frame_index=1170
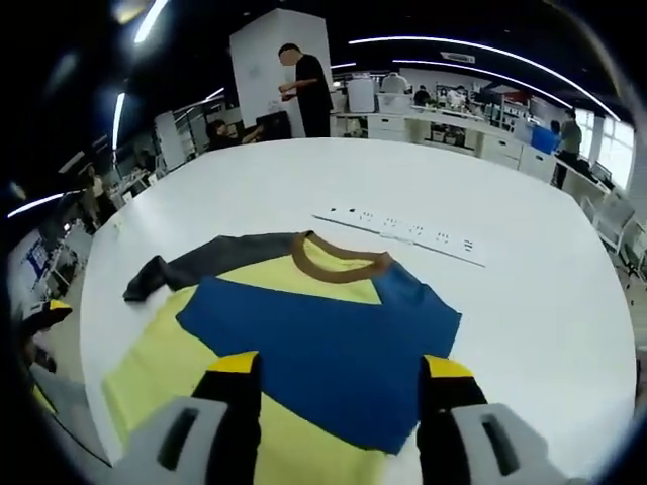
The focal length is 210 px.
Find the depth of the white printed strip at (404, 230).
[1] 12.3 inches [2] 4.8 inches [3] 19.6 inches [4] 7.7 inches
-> 1
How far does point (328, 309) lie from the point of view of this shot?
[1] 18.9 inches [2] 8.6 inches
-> 2
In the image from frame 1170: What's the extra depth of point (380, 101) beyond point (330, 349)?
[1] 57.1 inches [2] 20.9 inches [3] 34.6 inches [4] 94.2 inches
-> 1
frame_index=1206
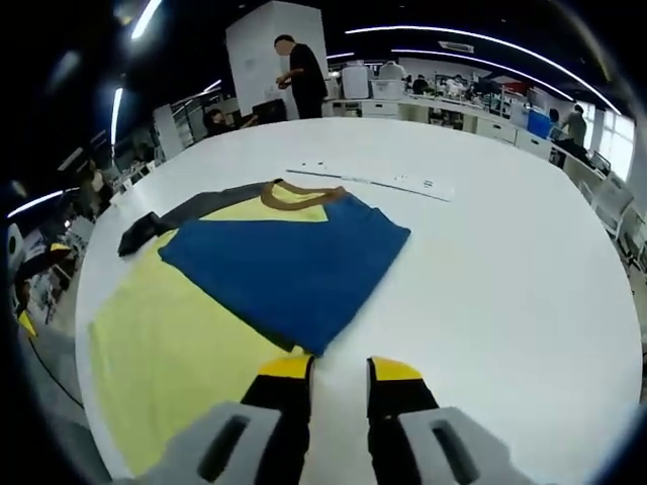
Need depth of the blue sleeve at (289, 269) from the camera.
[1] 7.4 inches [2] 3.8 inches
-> 1
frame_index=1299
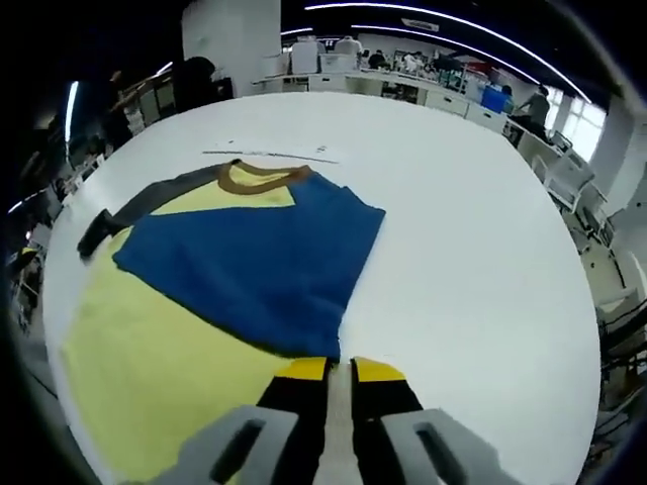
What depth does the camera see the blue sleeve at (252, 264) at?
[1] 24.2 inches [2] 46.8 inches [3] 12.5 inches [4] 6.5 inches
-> 4
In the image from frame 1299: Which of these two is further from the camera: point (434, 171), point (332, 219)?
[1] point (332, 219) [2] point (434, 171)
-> 2
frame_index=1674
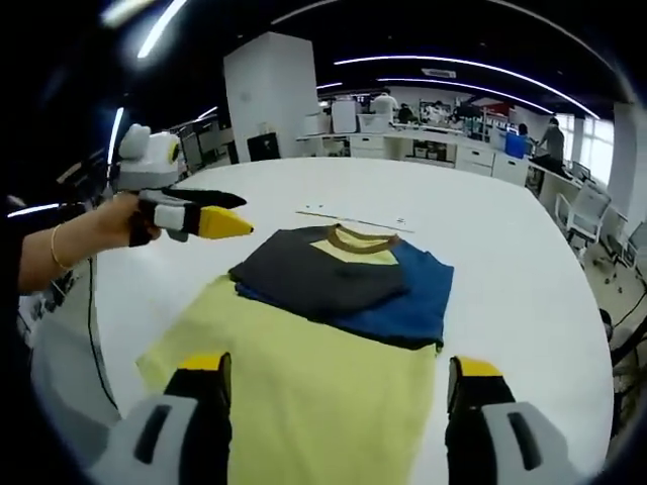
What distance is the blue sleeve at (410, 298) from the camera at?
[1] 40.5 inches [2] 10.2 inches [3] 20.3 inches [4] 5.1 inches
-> 2
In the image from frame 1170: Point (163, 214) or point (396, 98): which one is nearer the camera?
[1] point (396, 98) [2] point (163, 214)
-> 2
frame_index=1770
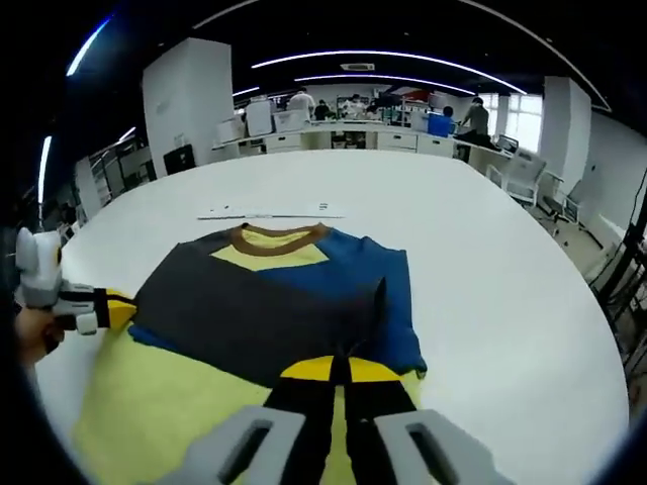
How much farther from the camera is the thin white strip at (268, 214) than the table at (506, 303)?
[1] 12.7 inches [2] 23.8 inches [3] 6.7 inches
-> 3
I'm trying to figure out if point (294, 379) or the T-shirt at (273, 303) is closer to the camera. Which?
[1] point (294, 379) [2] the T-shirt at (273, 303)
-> 1
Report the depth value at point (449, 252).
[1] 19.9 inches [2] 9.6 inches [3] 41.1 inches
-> 2
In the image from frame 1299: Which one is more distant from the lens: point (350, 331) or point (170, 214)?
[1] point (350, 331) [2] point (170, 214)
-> 2
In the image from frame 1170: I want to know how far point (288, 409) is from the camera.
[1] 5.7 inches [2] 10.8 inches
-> 1
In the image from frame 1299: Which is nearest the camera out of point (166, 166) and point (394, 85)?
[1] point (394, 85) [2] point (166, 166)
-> 2
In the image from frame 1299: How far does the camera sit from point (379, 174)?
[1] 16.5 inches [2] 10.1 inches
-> 2
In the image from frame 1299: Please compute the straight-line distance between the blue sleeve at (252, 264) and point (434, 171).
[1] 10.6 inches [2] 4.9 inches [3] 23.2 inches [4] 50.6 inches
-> 1
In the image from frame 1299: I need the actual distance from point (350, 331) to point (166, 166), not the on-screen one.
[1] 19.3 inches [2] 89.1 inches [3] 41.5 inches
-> 1
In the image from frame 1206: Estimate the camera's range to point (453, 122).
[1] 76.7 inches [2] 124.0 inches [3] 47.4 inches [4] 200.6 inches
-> 2
